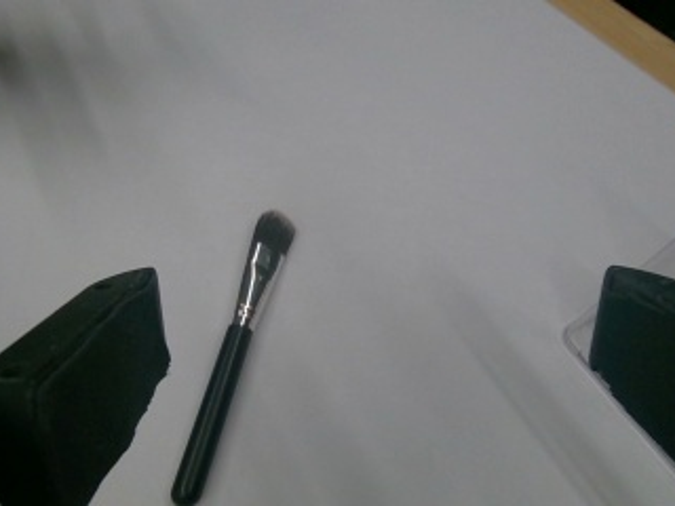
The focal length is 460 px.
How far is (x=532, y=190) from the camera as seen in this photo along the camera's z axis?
0.284 metres

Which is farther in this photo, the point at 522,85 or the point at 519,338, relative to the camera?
the point at 522,85

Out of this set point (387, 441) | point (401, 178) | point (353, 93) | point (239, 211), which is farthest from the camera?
point (353, 93)

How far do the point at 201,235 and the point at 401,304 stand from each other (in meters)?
0.112

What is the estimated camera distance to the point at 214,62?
324 millimetres

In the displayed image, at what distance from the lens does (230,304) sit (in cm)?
22.6

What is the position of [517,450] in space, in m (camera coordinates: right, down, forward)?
(0.079, 0.087, 0.201)

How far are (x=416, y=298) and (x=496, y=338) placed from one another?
1.73 inches

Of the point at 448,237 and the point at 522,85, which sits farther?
the point at 522,85

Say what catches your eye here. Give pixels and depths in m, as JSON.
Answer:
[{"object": "brush", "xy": [233, 357], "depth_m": 0.201}]

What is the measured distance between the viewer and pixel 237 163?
27.5cm

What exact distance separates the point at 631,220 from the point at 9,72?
1.343 feet

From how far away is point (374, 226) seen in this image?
25.9 cm

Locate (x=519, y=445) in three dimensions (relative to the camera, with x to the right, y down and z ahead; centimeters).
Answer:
(8.0, 8.5, 20.2)

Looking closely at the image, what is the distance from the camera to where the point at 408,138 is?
0.299 meters

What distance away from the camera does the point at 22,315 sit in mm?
213

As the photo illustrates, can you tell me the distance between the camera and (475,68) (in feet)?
1.133

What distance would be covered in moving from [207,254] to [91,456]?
0.179 metres
